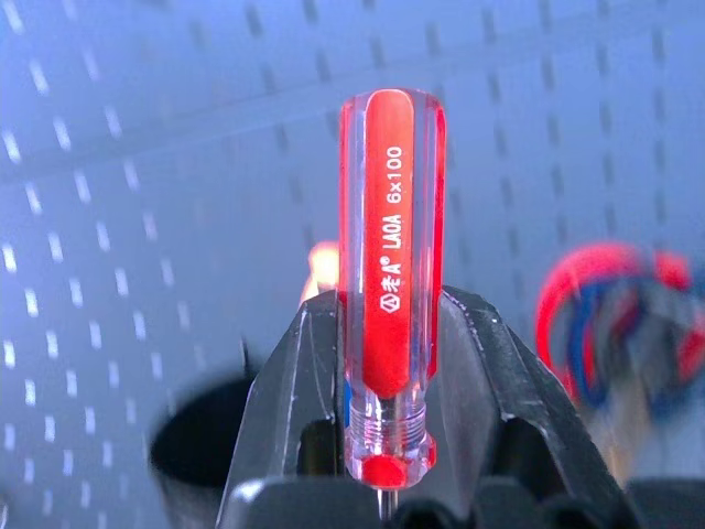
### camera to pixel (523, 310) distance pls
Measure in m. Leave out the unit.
0.224

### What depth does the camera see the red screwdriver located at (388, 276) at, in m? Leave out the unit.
0.094

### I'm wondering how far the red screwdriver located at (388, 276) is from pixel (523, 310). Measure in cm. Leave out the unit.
15.4

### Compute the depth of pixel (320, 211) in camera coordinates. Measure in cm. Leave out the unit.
21.2

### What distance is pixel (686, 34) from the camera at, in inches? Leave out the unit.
7.5

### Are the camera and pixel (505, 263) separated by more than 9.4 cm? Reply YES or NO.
YES.

